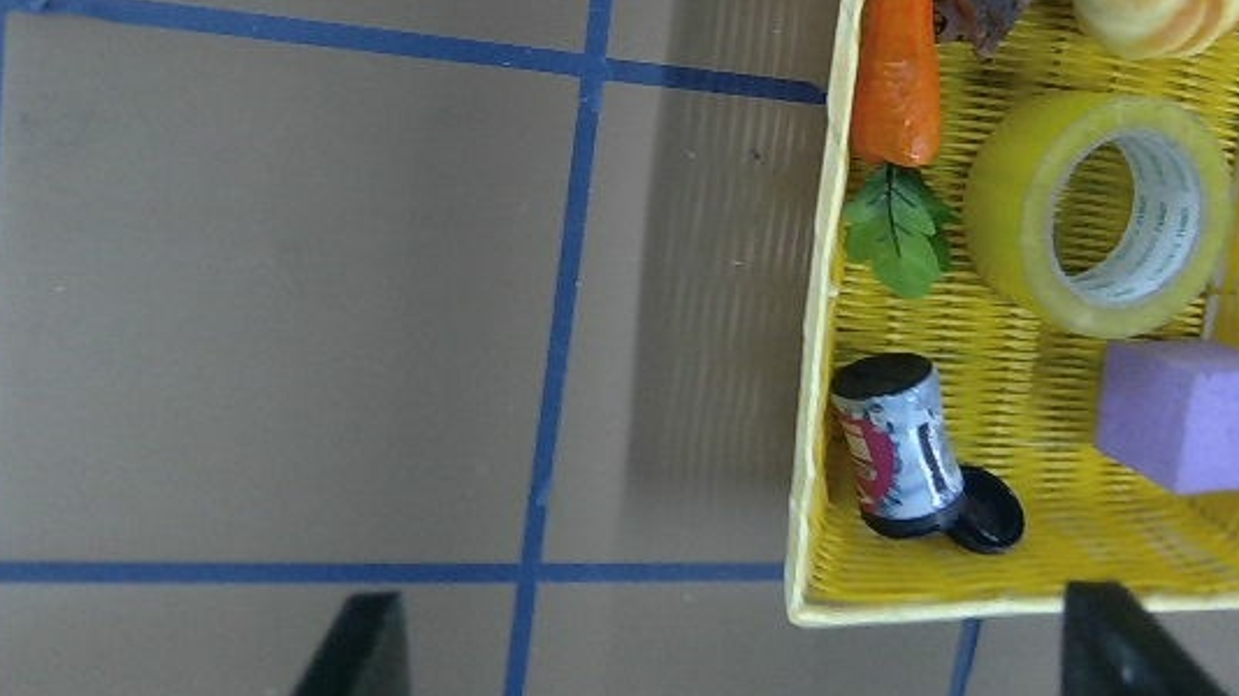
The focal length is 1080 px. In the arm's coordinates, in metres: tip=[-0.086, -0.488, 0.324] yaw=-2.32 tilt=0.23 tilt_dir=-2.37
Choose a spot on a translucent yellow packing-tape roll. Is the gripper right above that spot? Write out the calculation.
Translucent yellow packing-tape roll: at (1103, 209)
Spot straight below the gripper: (507, 265)
Gap right in the picture ~ 0.298 m
Gap up in the picture ~ 0.013 m
Picture right, in the arm's axes = (cos(yaw), sin(yaw)) = (cos(-2.32), sin(-2.32)) = (-0.681, -0.732)
Picture up, in the arm's axes = (-sin(yaw), cos(yaw)) = (0.732, -0.681)
Move = gap right * picture right + gap up * picture up = 0.298 * (-0.681, -0.732) + 0.013 * (0.732, -0.681) = (-0.193, -0.227) m
New position = tip + move = (-0.086, -0.488) + (-0.193, -0.227) = (-0.279, -0.715) m
Length of the move = sqrt((-0.193)**2 + (-0.227)**2) = 0.298 m
Lined up (within 0.02 m)? 0.298 >= 0.02, so no
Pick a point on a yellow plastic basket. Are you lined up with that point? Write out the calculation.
Yellow plastic basket: at (831, 244)
Spot straight below the gripper: (507, 265)
Gap right in the picture ~ 0.125 m
Gap up in the picture ~ 0.012 m
Picture right, in the arm's axes = (cos(yaw), sin(yaw)) = (cos(-2.32), sin(-2.32)) = (-0.681, -0.732)
Picture up, in the arm's axes = (-sin(yaw), cos(yaw)) = (0.732, -0.681)
Move = gap right * picture right + gap up * picture up = 0.125 * (-0.681, -0.732) + 0.012 * (0.732, -0.681) = (-0.076, -0.100) m
New position = tip + move = (-0.086, -0.488) + (-0.076, -0.100) = (-0.162, -0.588) m
Length of the move = sqrt((-0.076)**2 + (-0.100)**2) = 0.126 m
Lined up (within 0.02 m)? 0.126 >= 0.02, so no
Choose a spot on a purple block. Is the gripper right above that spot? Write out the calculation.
Purple block: at (1203, 418)
Spot straight below the gripper: (507, 265)
Gap right in the picture ~ 0.309 m
Gap up in the picture ~ -0.078 m
Picture right, in the arm's axes = (cos(yaw), sin(yaw)) = (cos(-2.32), sin(-2.32)) = (-0.681, -0.732)
Picture up, in the arm's axes = (-sin(yaw), cos(yaw)) = (0.732, -0.681)
Move = gap right * picture right + gap up * picture up = 0.309 * (-0.681, -0.732) + (-0.078) * (0.732, -0.681) = (-0.268, -0.173) m
New position = tip + move = (-0.086, -0.488) + (-0.268, -0.173) = (-0.354, -0.661) m
Length of the move = sqrt((-0.268)**2 + (-0.173)**2) = 0.319 m
Lined up (within 0.02 m)? 0.319 >= 0.02, so no
